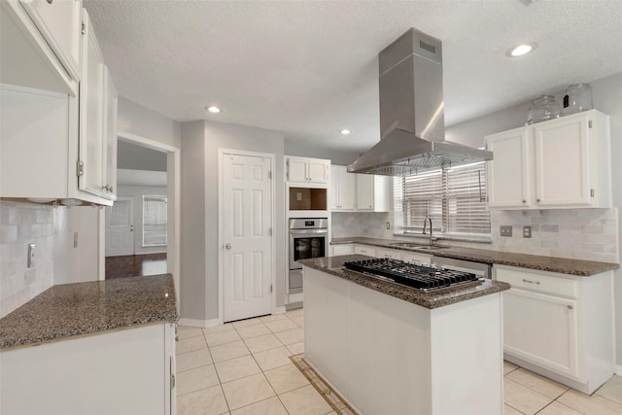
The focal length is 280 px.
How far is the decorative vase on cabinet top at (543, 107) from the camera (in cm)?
259.6
